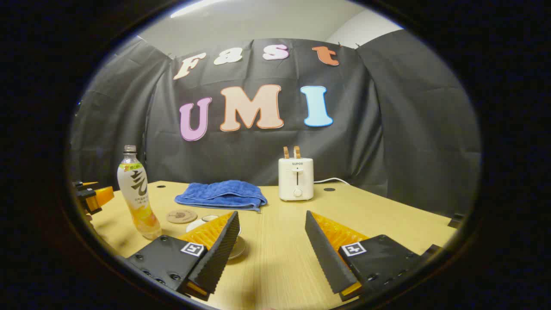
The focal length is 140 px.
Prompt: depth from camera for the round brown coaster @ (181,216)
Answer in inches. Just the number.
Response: 11.5

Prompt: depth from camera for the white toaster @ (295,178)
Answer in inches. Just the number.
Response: 18.6

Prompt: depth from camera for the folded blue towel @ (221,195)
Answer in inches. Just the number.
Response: 17.4

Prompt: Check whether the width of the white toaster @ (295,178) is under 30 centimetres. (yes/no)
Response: yes

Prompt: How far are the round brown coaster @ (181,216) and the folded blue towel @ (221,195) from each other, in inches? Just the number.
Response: 6.9

